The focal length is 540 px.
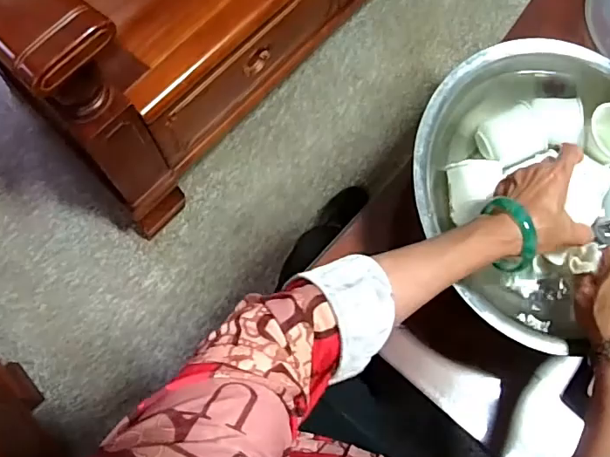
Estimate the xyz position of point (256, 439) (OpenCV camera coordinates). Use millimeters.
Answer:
(-18, 100, 240)

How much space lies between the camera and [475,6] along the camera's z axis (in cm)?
135.4

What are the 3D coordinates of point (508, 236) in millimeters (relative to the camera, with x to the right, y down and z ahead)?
(161, 12, 406)

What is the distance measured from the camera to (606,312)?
1.390 feet

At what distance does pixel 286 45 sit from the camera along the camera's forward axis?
1.14 metres

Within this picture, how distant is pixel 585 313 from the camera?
17.32 inches

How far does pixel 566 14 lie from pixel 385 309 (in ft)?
1.95

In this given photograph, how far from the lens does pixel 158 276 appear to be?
115.0 cm

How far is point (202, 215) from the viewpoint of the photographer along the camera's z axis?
1.20 meters

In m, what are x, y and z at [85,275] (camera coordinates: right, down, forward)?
(-0.490, 0.118, 1.154)

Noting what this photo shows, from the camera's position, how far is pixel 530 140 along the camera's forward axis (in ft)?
1.87

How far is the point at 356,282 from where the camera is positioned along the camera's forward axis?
346 millimetres

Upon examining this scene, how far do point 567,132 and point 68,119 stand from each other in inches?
31.49

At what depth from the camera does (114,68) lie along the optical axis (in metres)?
0.94
